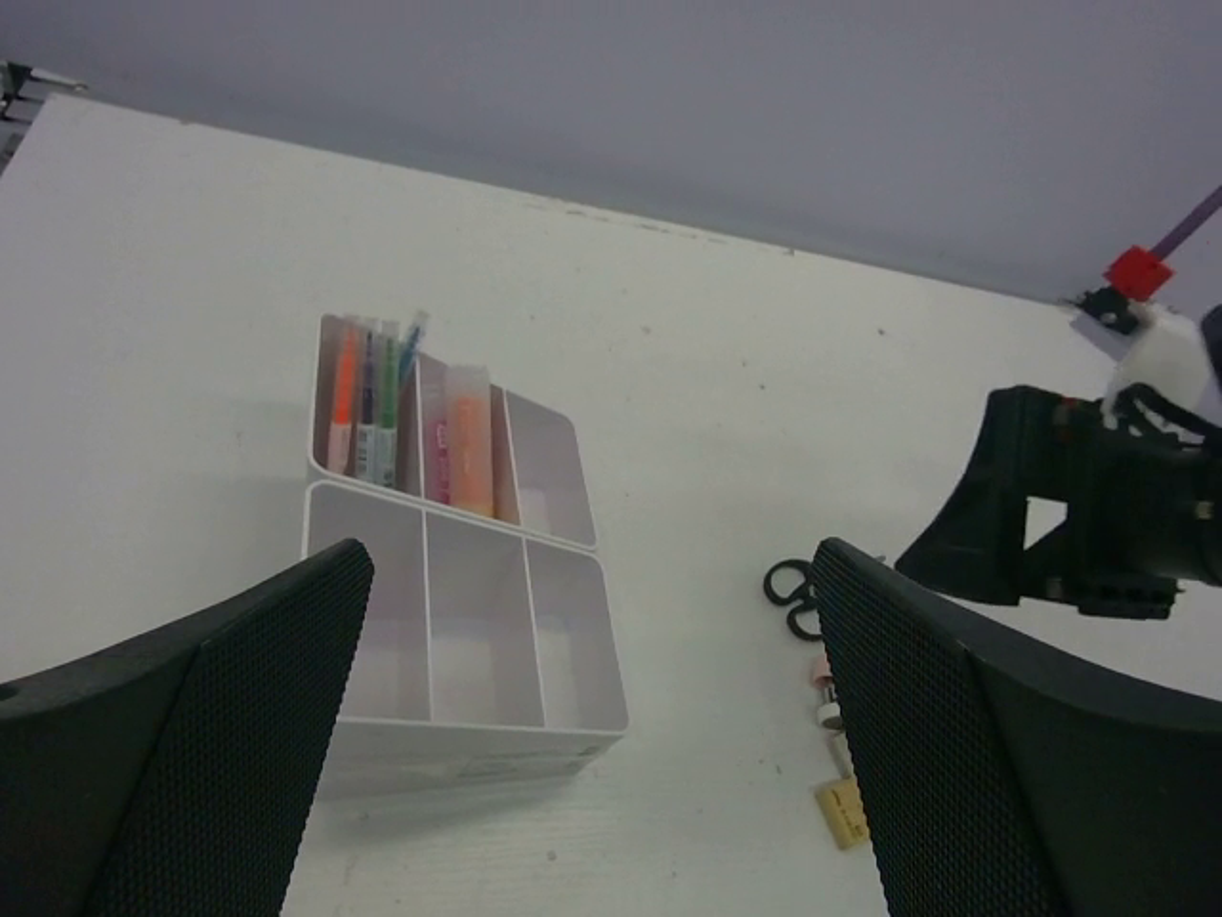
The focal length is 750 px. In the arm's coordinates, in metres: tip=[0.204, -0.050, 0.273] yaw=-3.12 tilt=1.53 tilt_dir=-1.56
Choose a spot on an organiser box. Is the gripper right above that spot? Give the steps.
Organiser box: pixel (476, 736)
Going straight down, the gripper lands at: (426, 864)
Offset right in the picture: about 0.005 m
Offset up in the picture: about 0.029 m
Picture right, in the arm's axes = (cos(yaw), sin(yaw)) = (cos(-3.12), sin(-3.12)) = (-1.000, -0.022)
Picture up, in the arm's axes = (-sin(yaw), cos(yaw)) = (0.022, -1.000)
Move = offset right * picture right + offset up * picture up = 0.005 * (-1.000, -0.022) + 0.029 * (0.022, -1.000) = (-0.004, -0.029) m
New position = tip + move = (0.204, -0.050) + (-0.004, -0.029) = (0.200, -0.079) m
Length of the move = sqrt((-0.004)^2 + (-0.029)^2) = 0.029 m
Lined up (within 0.02 m)? 0.029 >= 0.02, so no
